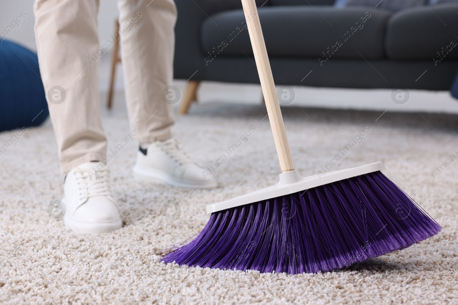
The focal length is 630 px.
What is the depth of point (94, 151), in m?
1.274
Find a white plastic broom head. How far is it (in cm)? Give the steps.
Pixel: (294, 186)
Endpoints: (206, 208), (382, 164)
Size in the image = √((382 - 206)² + (208 - 164)²) = 181 px
Actual size ≈ 29.4 cm
Depth = focal length × actual size / size in the image = 630 × 29.4 / 181 = 102.3 cm
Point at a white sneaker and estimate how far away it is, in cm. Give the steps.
Pixel: (170, 166)
Endpoints: (137, 153), (216, 183)
Size in the image = √((216 - 137)² + (183 - 153)²) = 85 px
Actual size ≈ 19.8 cm
Depth = focal length × actual size / size in the image = 630 × 19.8 / 85 = 146.8 cm
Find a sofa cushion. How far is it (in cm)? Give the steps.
Pixel: (300, 32)
Endpoints: (201, 33), (384, 30)
Size in the image = √((384 - 201)² + (33 - 30)²) = 183 px
Actual size ≈ 62.9 cm
Depth = focal length × actual size / size in the image = 630 × 62.9 / 183 = 216.5 cm
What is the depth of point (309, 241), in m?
1.022
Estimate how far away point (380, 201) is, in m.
1.032
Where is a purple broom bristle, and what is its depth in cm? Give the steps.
Pixel: (309, 228)
Endpoints: (163, 258), (424, 212)
Size in the image = √((424 - 163)² + (258 - 212)²) = 265 px
Actual size ≈ 43.0 cm
Depth = focal length × actual size / size in the image = 630 × 43.0 / 265 = 102.2 cm
